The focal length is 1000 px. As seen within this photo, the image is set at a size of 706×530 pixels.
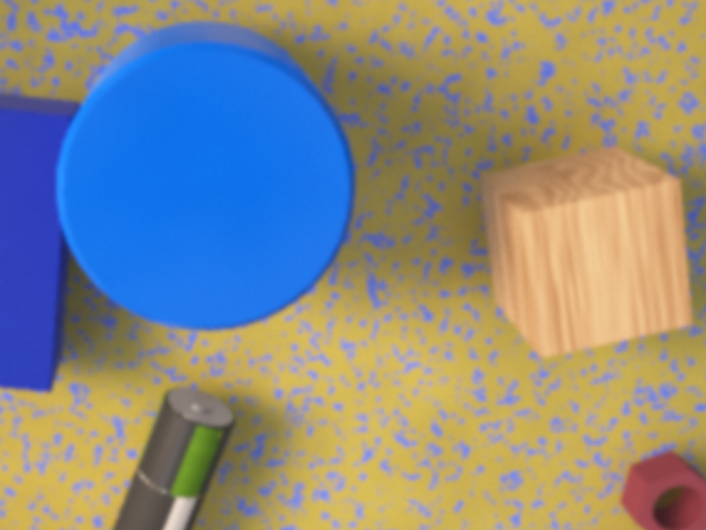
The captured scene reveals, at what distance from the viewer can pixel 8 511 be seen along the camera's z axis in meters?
0.248

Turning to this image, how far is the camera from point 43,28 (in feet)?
0.694

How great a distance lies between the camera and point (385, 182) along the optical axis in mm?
235

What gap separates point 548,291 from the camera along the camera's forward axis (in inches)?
8.44

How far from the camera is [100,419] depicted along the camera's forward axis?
0.244 meters

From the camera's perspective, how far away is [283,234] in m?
0.189

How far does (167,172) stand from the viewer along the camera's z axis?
182mm

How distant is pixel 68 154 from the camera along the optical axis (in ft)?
0.583
